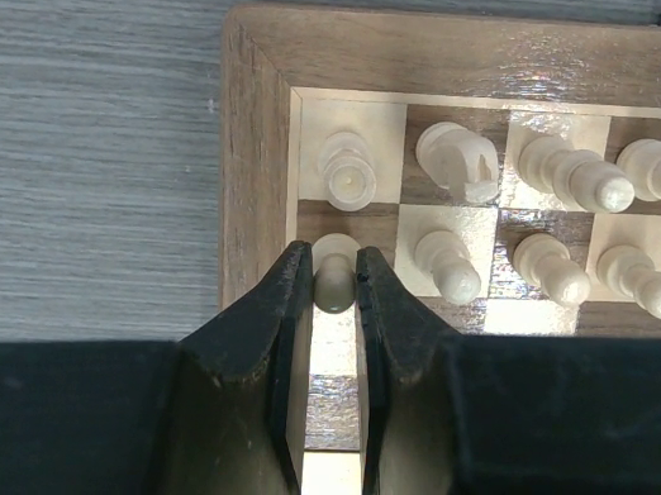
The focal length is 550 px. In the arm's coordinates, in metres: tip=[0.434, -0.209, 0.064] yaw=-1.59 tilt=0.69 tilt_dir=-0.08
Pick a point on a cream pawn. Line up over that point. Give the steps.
Cream pawn: pixel (334, 288)
Where the gripper would land: (330, 260)
Error right in the picture ≈ 0.000 m
Error up in the picture ≈ -0.004 m
Picture right, in the arm's axes = (cos(yaw), sin(yaw)) = (cos(-1.59), sin(-1.59)) = (-0.019, -1.000)
Picture up, in the arm's axes = (-sin(yaw), cos(yaw)) = (1.000, -0.019)
Move = error right × picture right + error up × picture up = 0.000 × (-0.019, -1.000) + (-0.004) × (1.000, -0.019) = (-0.004, 0.000) m
New position = tip + move = (0.434, -0.209) + (-0.004, 0.000) = (0.430, -0.209) m
Length of the move = √((-0.004)² + 0.000²) = 0.004 m
Lined up already (within 0.02 m)? 0.004 < 0.02, so yes
